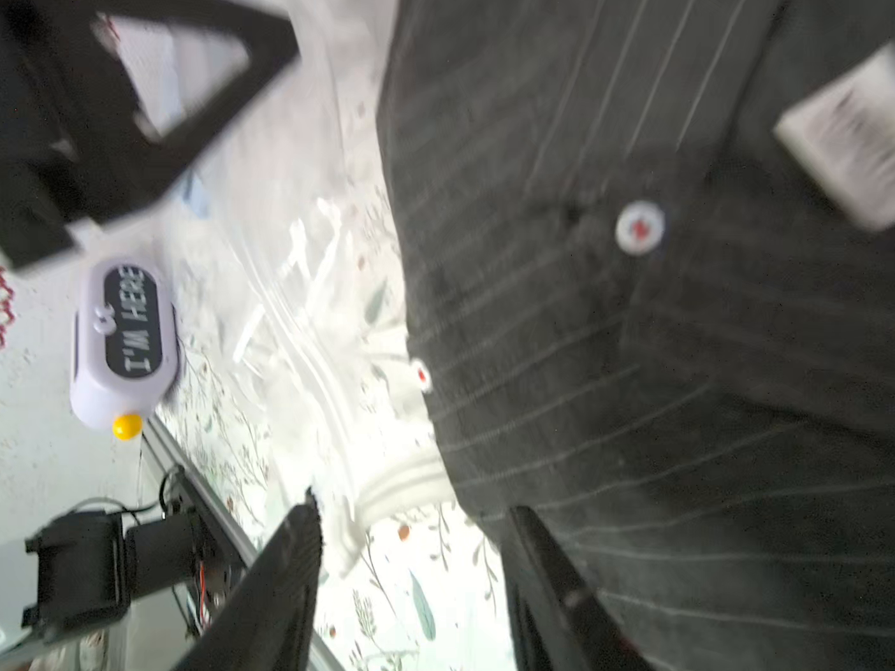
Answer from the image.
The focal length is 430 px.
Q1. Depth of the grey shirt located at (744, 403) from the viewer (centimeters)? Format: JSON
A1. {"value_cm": 10.3}

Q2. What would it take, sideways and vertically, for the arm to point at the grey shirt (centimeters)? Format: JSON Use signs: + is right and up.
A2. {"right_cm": 8.0, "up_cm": 1.9}

